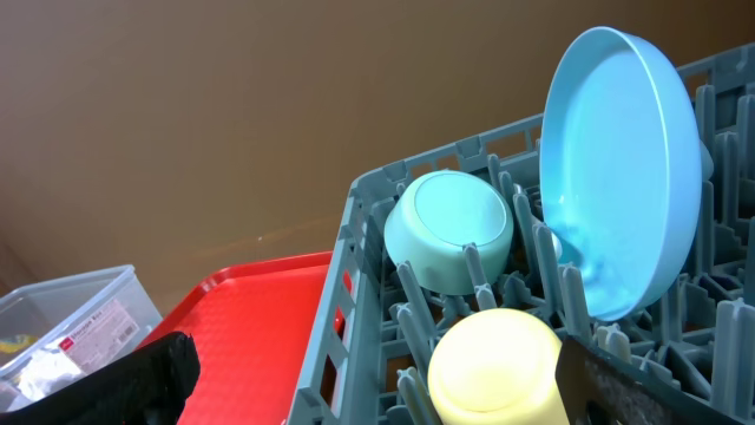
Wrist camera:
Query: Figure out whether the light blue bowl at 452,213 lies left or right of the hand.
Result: Right, judging by the image.
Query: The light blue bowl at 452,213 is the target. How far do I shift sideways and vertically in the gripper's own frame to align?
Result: Go 6.5 centimeters to the right and 6.4 centimeters down.
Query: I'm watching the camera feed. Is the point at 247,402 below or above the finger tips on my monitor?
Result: The point at 247,402 appears below the finger tips in the photo.
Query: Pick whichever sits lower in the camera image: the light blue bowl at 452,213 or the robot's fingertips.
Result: In the camera image, the robot's fingertips appear lower than the light blue bowl at 452,213.
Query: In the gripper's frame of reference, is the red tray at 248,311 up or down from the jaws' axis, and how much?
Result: The up/down offset of the red tray at 248,311 from the tool axis, in the gripper frame, is 25.4 centimeters down.
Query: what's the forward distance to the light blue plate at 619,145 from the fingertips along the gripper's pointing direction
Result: About 18.4 centimeters along the axis.
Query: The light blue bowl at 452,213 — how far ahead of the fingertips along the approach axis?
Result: Around 22.3 centimeters forward.
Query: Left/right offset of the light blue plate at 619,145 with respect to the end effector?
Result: Best guess: 16.7 centimeters to the right.
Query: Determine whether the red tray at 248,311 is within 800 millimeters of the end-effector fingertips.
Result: yep
